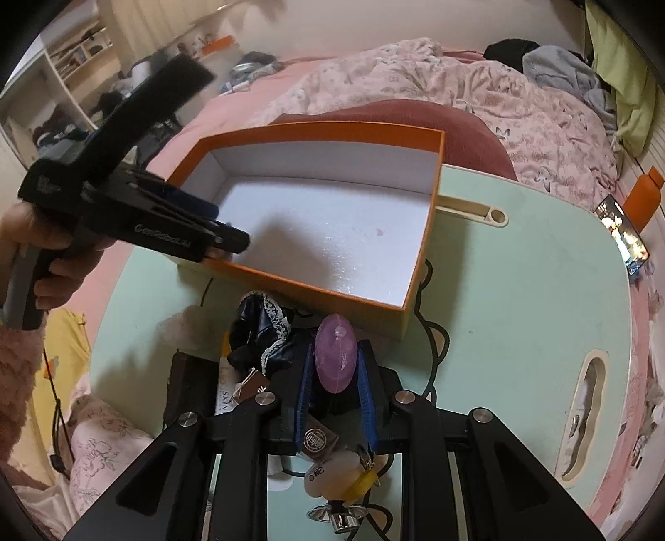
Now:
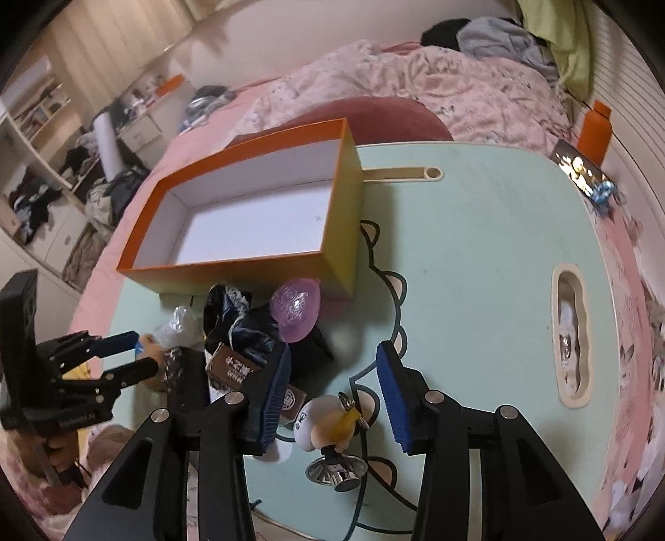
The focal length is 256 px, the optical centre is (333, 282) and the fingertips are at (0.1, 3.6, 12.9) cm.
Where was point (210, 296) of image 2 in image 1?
[243, 307]
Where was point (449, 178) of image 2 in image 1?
[513, 227]
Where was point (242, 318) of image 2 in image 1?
[281, 344]
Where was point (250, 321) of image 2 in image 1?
[291, 351]
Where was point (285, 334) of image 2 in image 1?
[327, 383]
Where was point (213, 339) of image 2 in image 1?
[240, 356]
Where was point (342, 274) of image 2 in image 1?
[405, 325]
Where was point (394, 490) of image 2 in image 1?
[385, 535]
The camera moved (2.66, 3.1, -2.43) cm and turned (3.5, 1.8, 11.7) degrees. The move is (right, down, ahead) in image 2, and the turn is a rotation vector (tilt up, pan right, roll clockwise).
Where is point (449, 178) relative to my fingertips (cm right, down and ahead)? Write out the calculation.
Same point in image 1: (513, 227)
Lens distortion: too large to triangulate
Depth by eye ≈ 20.3 cm
Right of the camera ≈ 10.7 cm
Down from the camera ≈ -9.5 cm
Offset = (right, down, depth) - fingertips = (10.7, -9.5, 20.3) - (0.1, 3.6, 12.9) = (10.6, -13.1, 7.4) cm
Between the fingers? no
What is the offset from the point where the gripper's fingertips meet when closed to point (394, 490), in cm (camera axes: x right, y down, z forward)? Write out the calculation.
Same point in image 1: (385, 535)
Lens distortion: too large to triangulate
Depth by eye ≈ 12.0 cm
Right of the camera ≈ 3.9 cm
Down from the camera ≈ 13.2 cm
Offset = (right, down, depth) - fingertips = (3.9, 13.2, 12.0) - (0.1, 3.6, 12.9) = (3.8, 9.6, -0.9) cm
Between the fingers? no
